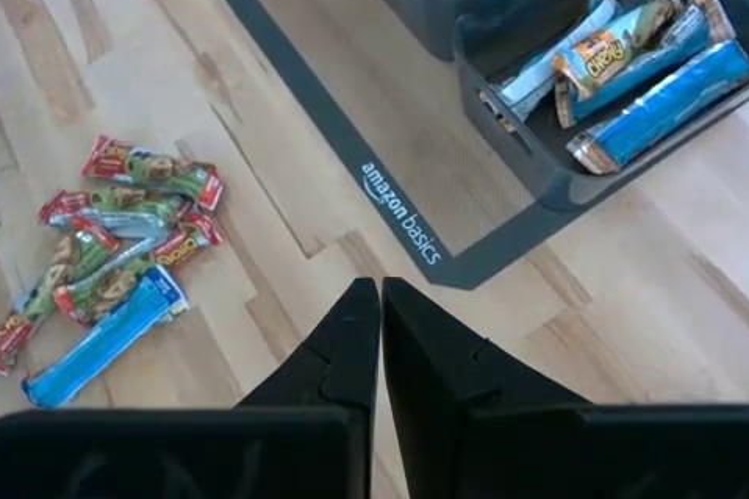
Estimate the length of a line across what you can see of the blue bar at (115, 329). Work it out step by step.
Real size: about 13.0 cm
Endpoints: (27, 398), (175, 283)
Size in the image = sqrt((175 - 27)^2 + (398 - 283)^2) = 187 px
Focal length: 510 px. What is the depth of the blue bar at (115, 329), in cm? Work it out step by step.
Depth = focal length * real size / size in the image = 510 * 13.0 / 187 = 35.5 cm
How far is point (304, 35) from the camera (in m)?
0.442
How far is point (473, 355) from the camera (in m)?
0.071
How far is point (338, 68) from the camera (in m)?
0.424
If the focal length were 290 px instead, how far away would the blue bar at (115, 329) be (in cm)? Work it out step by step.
Depth = focal length * real size / size in the image = 290 * 13.0 / 187 = 20.2 cm
